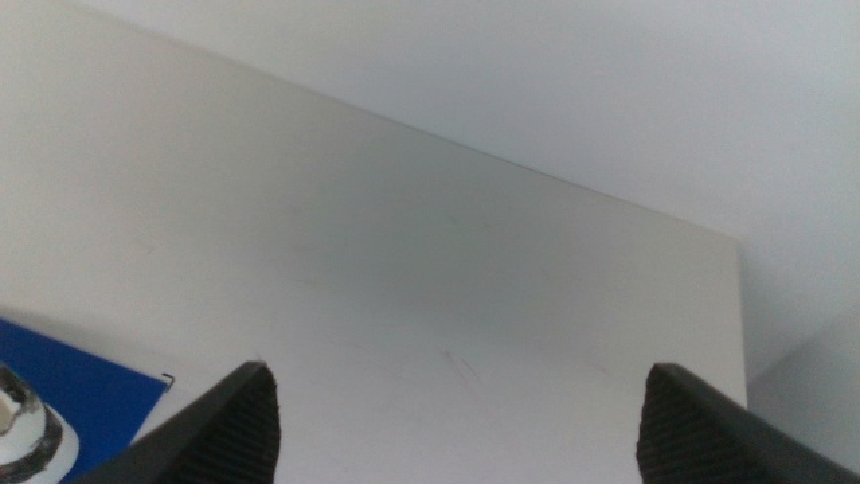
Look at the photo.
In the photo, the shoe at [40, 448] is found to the left of the gripper.
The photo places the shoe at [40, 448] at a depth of 31.5 cm.
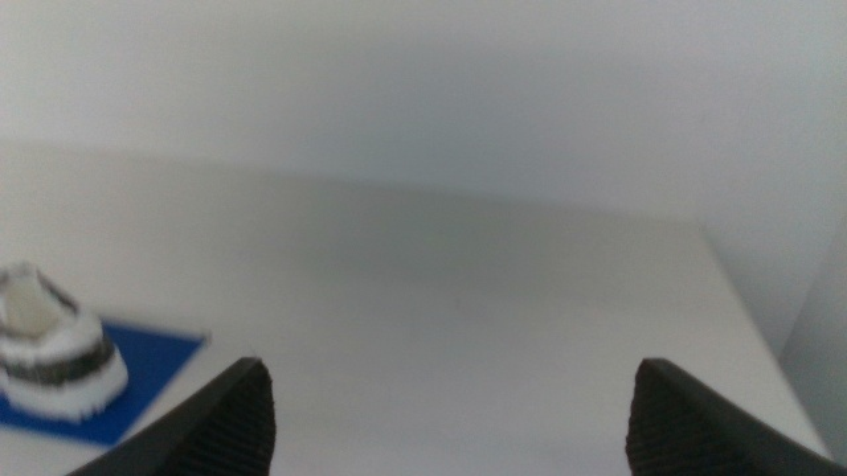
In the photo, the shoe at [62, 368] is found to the left of the gripper.
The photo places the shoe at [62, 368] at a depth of 32.6 cm.
